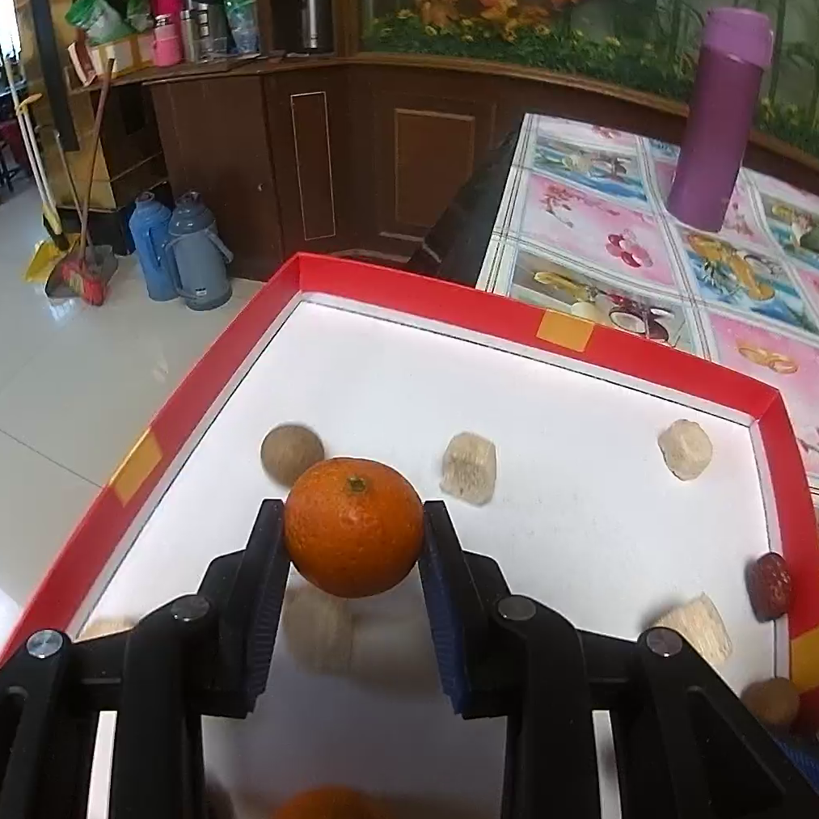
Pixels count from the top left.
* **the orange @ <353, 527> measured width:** 3 cm.
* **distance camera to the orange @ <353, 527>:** 10 cm.
